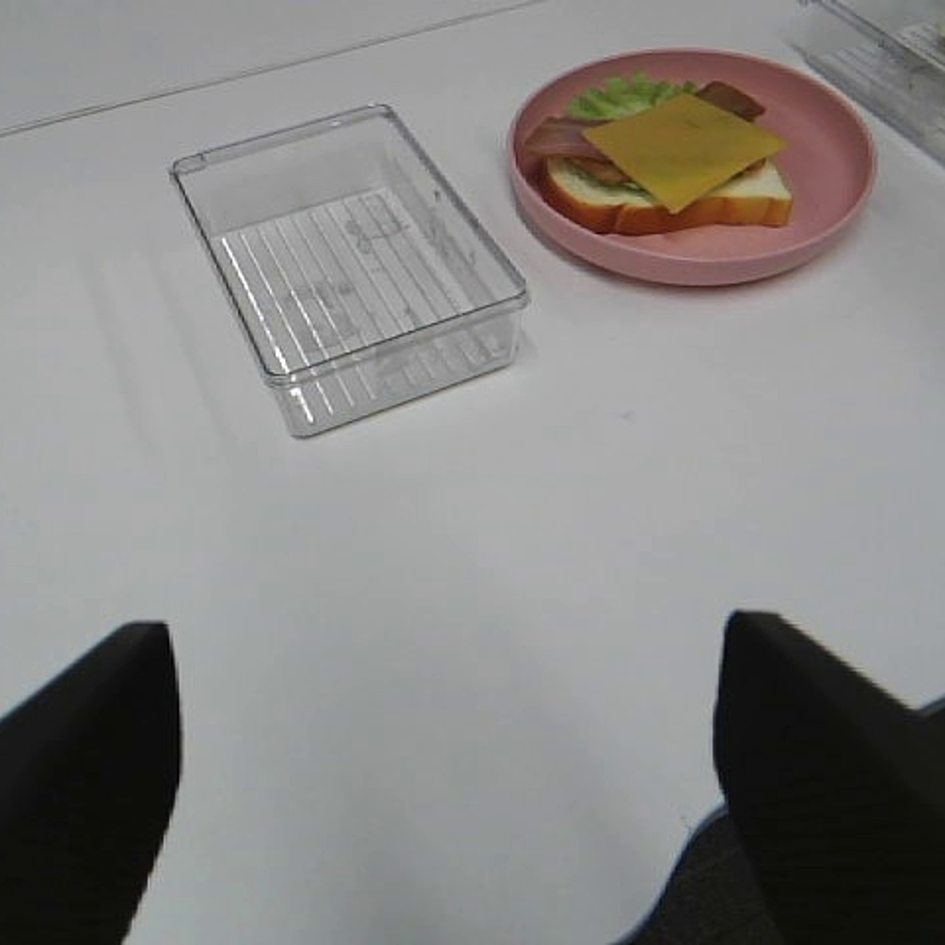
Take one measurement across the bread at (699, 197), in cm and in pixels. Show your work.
Actual size: about 13.6 cm
Opposite edges: (546, 196), (792, 198)
Size in the image = sqrt((792 - 546)^2 + (198 - 196)^2) = 246 px
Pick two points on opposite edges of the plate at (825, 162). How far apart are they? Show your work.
Actual size: about 20.4 cm
Opposite edges: (510, 167), (875, 167)
Size in the image = 875 - 510 = 365 px
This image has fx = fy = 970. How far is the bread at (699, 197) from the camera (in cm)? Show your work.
Depth = focal length * actual size / size in the image = 970 * 13.6 / 246 = 53.6 cm
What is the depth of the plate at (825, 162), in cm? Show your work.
Depth = focal length * actual size / size in the image = 970 * 20.4 / 365 = 54.2 cm
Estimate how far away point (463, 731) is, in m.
0.373
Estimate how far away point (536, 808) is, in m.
0.353
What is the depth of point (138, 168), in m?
0.624
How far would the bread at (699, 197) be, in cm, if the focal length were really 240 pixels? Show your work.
Depth = focal length * actual size / size in the image = 240 * 13.6 / 246 = 13.3 cm
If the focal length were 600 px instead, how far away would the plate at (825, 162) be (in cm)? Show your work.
Depth = focal length * actual size / size in the image = 600 * 20.4 / 365 = 33.5 cm
